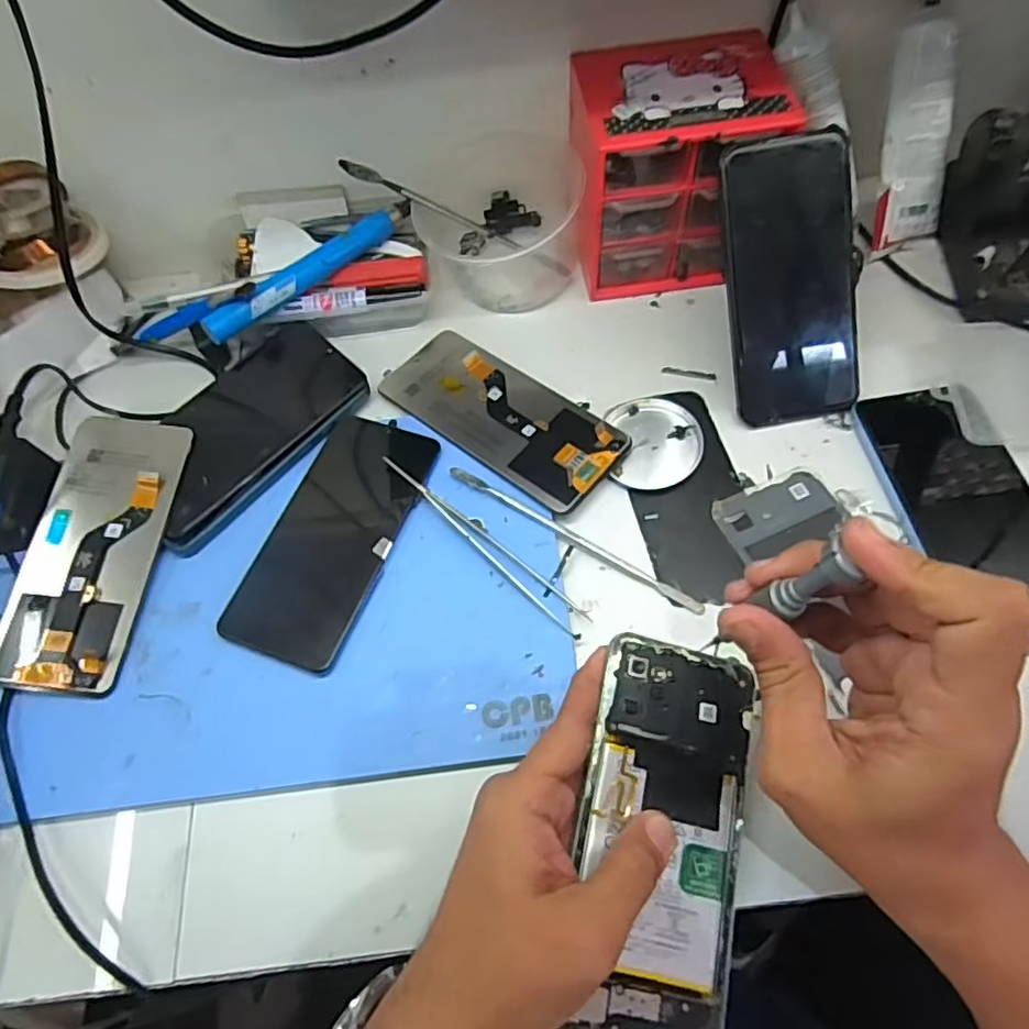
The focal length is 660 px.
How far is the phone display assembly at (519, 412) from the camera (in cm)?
43.0
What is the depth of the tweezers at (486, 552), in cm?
38.1
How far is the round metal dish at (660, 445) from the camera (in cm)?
41.7
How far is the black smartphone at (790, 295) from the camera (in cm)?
40.5
